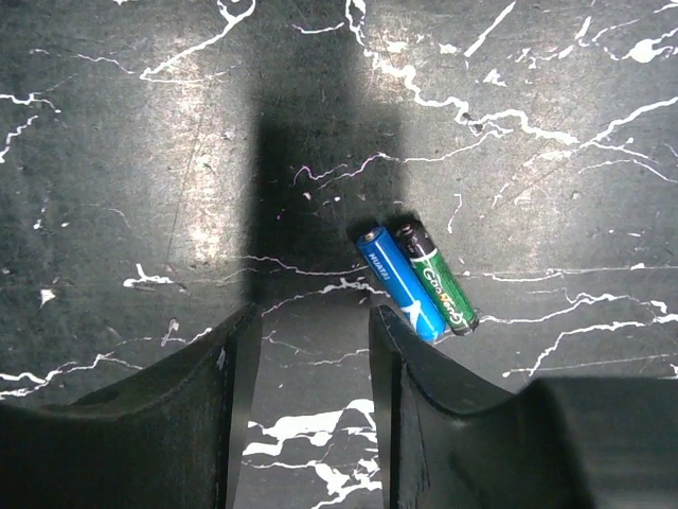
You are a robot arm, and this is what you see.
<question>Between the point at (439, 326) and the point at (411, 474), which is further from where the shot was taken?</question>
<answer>The point at (439, 326).</answer>
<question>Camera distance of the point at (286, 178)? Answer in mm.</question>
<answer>Approximately 139 mm.</answer>
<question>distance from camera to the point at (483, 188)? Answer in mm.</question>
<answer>Approximately 142 mm.</answer>
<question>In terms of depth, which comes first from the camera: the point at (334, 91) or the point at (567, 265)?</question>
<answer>The point at (334, 91).</answer>
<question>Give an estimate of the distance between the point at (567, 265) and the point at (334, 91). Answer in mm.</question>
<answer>Approximately 96 mm.</answer>
